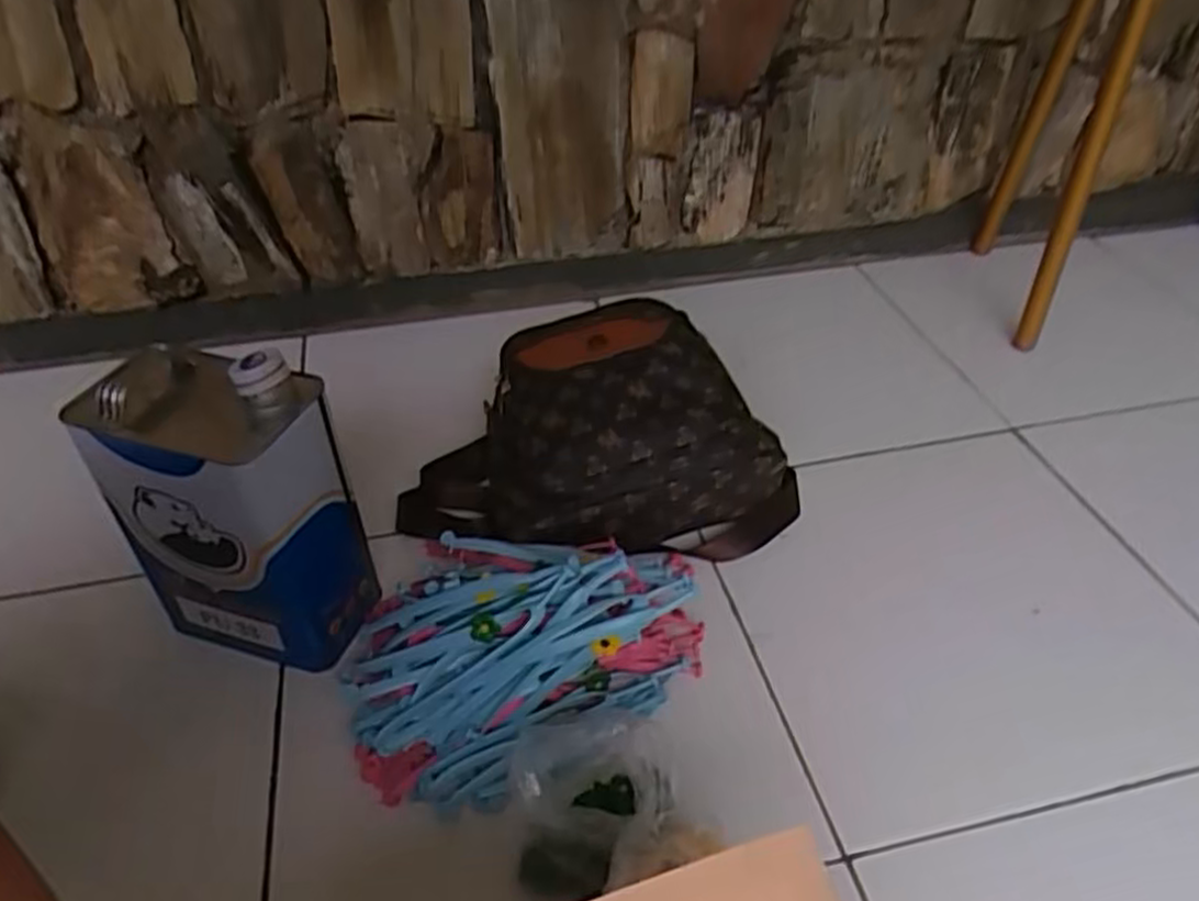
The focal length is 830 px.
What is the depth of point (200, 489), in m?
0.624
